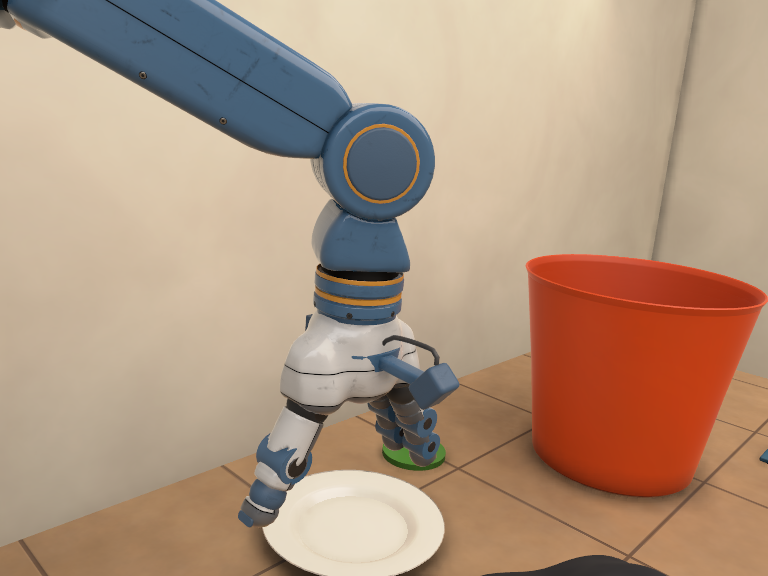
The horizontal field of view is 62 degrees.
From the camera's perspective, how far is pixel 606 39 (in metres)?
1.854

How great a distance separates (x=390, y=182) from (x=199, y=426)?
2.884 feet

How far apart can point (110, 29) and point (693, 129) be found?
93.06 inches

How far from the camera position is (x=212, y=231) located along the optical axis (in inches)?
42.07

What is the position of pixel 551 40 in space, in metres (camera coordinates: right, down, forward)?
(0.430, -0.636, 1.655)

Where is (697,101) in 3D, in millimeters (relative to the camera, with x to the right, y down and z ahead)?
(1107, -658, 2274)

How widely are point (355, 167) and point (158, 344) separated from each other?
2.532 ft

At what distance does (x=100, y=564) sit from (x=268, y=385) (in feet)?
1.806

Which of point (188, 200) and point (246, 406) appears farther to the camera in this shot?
point (246, 406)

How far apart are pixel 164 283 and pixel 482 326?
0.930 m

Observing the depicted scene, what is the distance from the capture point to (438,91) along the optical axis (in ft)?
4.561

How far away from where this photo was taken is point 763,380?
140.2 centimetres

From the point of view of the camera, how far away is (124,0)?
12.98 inches

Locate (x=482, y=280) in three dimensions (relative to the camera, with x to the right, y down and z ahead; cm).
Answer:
(25.5, -1.9, 167.0)

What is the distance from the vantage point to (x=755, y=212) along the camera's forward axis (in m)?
2.191

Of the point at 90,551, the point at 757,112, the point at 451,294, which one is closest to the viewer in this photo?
the point at 90,551

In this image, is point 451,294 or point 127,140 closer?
point 127,140

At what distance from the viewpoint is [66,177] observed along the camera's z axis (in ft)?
2.908

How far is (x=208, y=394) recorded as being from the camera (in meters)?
1.134

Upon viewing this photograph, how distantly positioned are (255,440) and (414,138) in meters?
0.974

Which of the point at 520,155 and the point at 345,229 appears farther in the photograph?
the point at 520,155

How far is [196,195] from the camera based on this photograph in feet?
3.390

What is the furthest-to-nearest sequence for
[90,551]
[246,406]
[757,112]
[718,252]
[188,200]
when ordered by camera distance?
[718,252] > [757,112] > [246,406] > [188,200] > [90,551]
